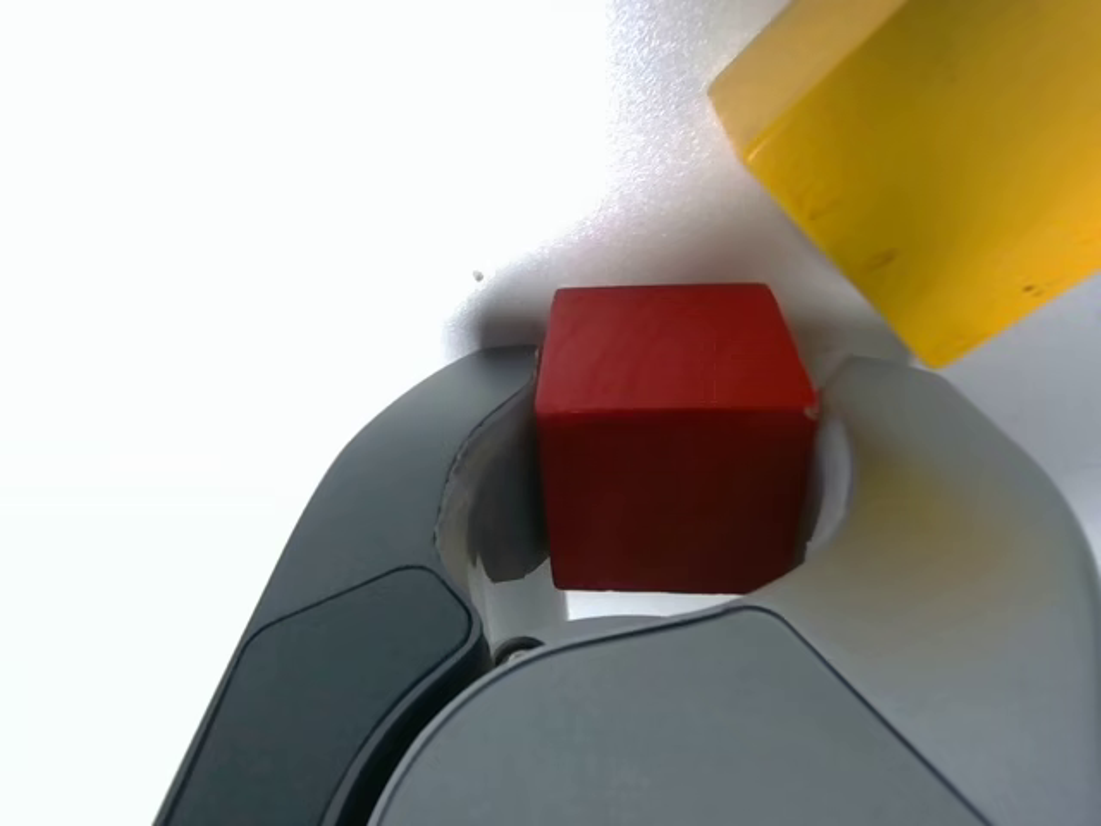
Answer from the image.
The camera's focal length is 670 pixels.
Viewing this photo the right way up, on which side of the matte red cube at (670, 431) does the glossy yellow cube at (912, 155) appear: right or left? right
Which side of the glossy yellow cube at (912, 155), right or left from the camera's view, can a gripper come in from sideways with no risk of bumping the matte red cube at (670, 431)? right
